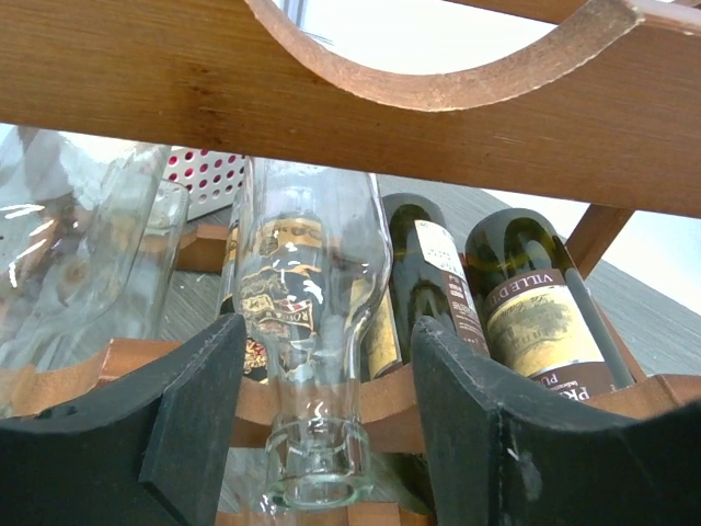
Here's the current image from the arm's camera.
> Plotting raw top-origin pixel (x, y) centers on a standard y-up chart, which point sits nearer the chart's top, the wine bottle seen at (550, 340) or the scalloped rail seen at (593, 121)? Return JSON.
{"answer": "the wine bottle"}
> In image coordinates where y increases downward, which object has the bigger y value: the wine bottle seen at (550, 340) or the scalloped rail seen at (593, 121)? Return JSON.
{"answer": "the wine bottle"}
